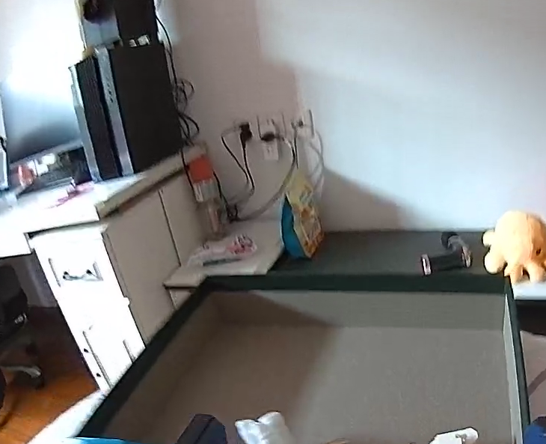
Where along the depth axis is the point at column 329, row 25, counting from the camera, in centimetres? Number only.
124.3
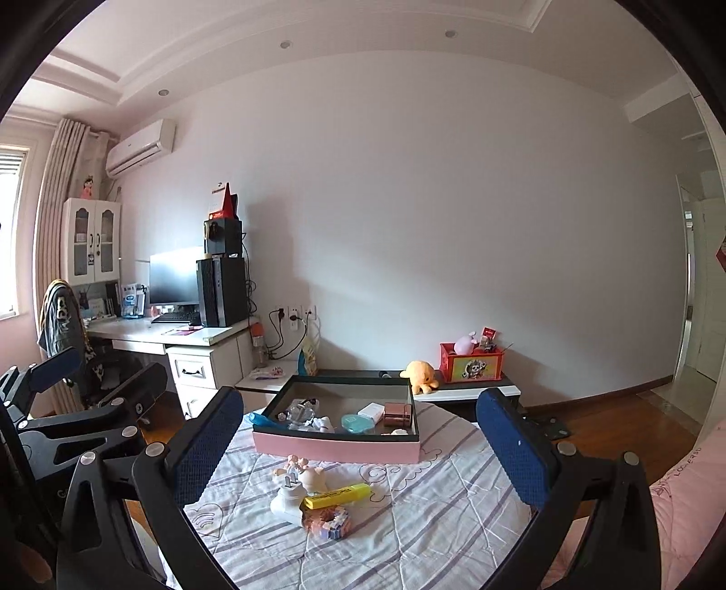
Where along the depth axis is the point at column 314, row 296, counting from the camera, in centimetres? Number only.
162.4
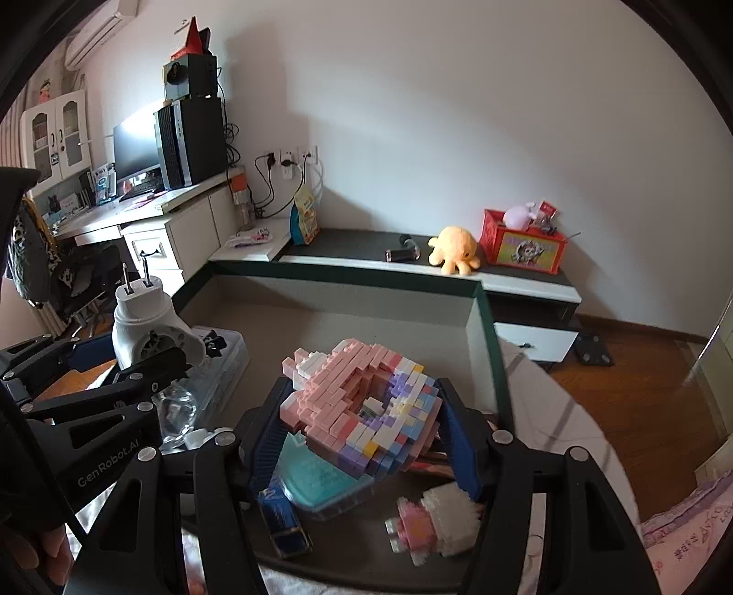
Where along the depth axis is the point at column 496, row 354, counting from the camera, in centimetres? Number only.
17.7
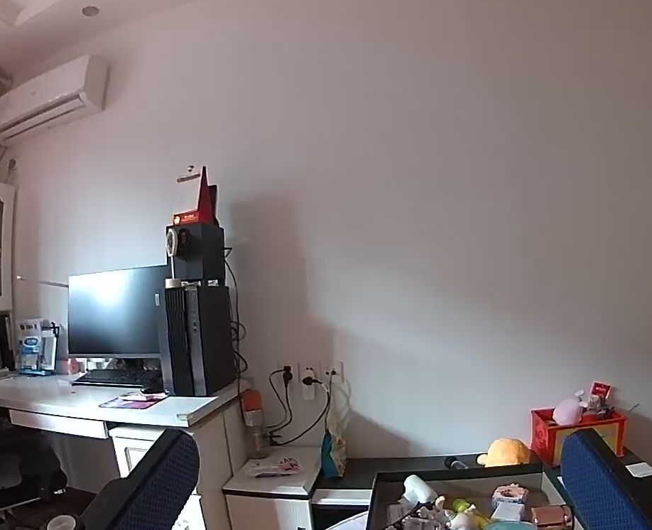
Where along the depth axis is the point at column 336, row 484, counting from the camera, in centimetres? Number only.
136.4
